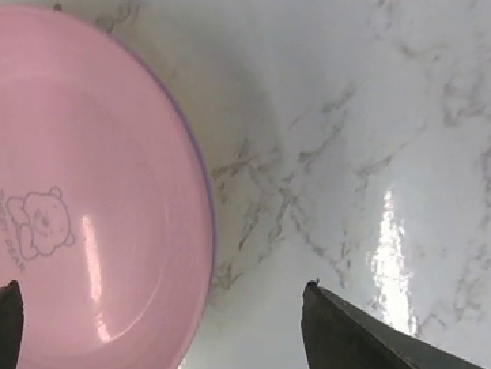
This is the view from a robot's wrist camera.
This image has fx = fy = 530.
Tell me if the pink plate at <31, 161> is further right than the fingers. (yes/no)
No.
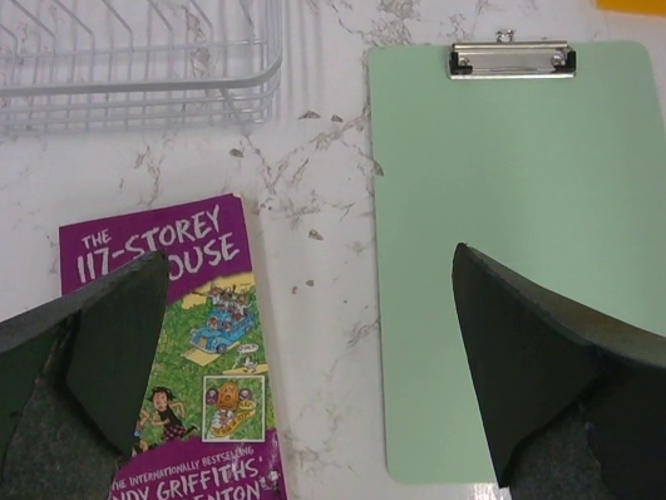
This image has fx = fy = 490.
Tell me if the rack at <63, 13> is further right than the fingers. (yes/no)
No.
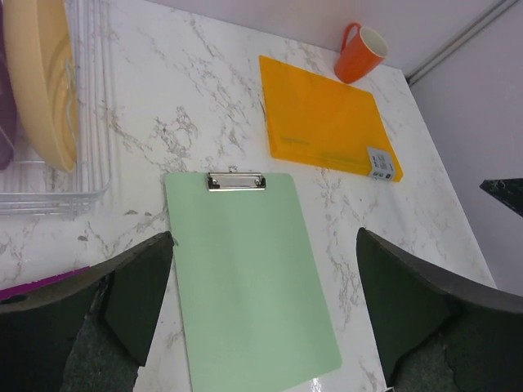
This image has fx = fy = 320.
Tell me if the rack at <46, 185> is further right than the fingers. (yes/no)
No.
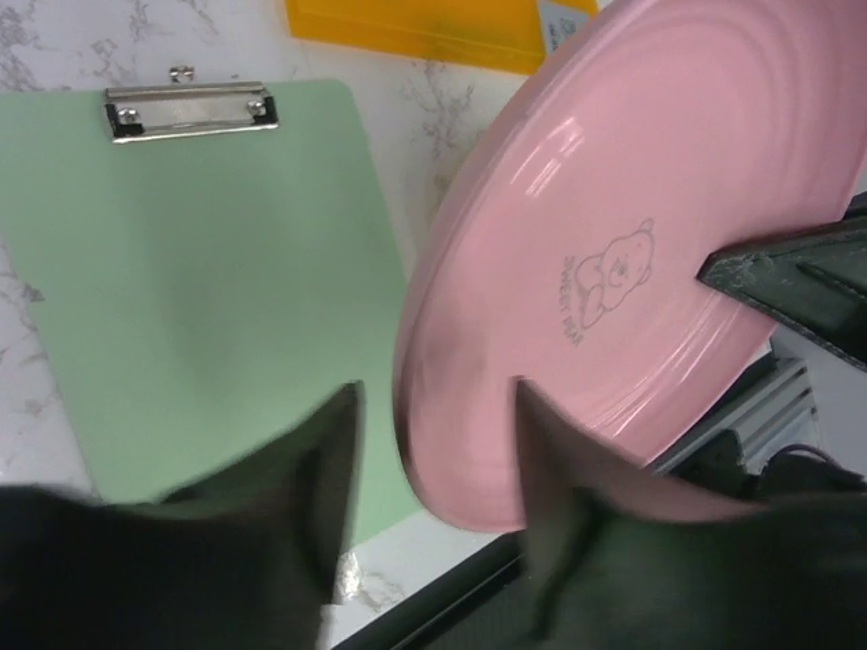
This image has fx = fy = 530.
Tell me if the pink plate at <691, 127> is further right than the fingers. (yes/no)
Yes.
